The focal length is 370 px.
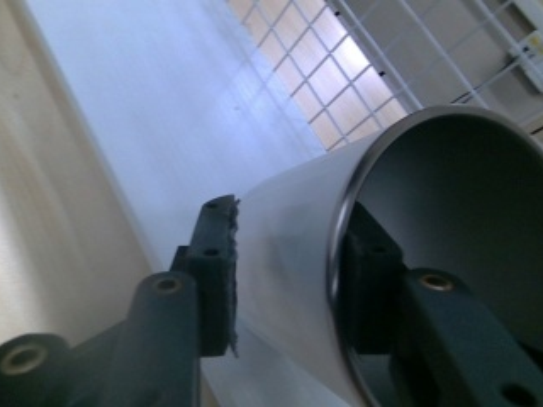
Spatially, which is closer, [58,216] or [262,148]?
[58,216]

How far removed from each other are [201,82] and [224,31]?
6.7 cm

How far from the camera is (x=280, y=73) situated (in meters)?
0.286

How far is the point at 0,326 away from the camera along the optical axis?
0.130 metres

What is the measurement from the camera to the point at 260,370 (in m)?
0.162

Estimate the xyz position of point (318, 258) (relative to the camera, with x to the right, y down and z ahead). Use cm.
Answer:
(1.1, 1.3, 8.6)

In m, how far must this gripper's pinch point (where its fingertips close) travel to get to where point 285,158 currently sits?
0.134

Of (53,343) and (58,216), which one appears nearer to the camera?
(53,343)

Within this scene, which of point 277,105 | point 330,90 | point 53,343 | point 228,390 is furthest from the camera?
point 330,90

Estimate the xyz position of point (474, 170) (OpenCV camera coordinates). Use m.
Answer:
(0.079, -0.013, 0.149)

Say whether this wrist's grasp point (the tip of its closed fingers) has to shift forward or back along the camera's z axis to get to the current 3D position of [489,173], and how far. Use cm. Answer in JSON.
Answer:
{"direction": "forward", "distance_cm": 3.2}

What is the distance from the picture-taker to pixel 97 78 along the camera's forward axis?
18.9 centimetres

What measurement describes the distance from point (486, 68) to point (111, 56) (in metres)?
1.539

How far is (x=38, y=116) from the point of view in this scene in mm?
177

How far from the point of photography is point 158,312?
6.1 cm

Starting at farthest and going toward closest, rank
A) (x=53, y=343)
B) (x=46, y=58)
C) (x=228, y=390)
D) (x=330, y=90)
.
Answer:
(x=330, y=90) → (x=46, y=58) → (x=228, y=390) → (x=53, y=343)

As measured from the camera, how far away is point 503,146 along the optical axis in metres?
0.130

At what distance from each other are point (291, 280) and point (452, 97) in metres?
1.702

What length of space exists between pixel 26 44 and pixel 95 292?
14.4 cm

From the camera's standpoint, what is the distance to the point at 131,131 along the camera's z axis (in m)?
0.185

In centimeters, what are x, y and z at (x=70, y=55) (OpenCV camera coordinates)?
(-10.6, -7.8, 18.6)

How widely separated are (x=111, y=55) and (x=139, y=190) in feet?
0.289

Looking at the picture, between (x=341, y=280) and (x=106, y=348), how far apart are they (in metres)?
0.051

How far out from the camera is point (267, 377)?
163mm

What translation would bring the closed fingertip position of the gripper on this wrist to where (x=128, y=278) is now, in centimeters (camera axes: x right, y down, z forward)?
(-6.6, 2.8, 5.2)

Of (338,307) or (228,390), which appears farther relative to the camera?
(228,390)

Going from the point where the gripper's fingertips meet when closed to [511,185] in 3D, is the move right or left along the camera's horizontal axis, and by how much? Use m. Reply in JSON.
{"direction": "right", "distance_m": 0.088}
